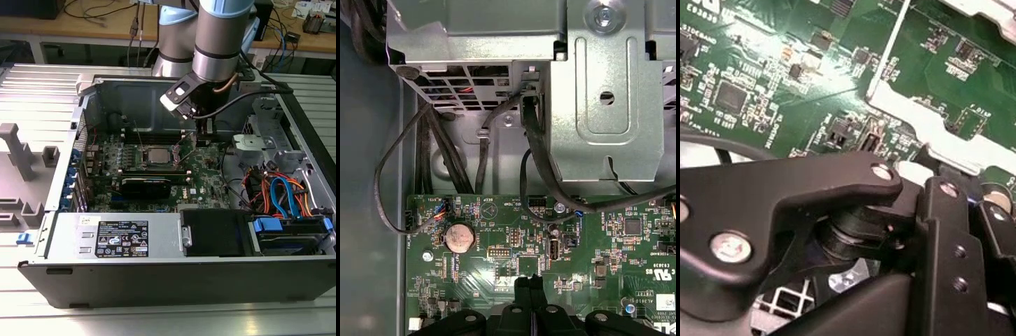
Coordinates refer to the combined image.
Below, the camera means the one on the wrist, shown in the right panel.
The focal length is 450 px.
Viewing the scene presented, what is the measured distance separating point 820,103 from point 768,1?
43 mm

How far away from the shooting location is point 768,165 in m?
0.100

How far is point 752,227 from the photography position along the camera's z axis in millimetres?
80

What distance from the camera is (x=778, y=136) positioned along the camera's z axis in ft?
0.659

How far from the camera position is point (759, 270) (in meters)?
0.073

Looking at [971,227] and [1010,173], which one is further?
[1010,173]

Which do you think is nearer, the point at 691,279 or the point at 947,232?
the point at 691,279

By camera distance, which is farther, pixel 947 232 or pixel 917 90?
pixel 917 90

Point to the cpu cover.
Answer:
(950,149)

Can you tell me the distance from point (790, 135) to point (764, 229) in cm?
12.2

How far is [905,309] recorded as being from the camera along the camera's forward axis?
0.081m

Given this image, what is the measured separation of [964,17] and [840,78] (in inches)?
2.12

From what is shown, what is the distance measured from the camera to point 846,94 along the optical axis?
0.187 meters

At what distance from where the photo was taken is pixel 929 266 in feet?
0.281

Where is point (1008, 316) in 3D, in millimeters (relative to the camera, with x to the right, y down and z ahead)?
(34, 32, 92)

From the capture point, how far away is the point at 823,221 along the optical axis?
4.49 inches

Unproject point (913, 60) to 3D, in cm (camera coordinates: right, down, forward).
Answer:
(2.6, -4.2, 17.7)

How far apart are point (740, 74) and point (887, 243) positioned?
0.106 meters
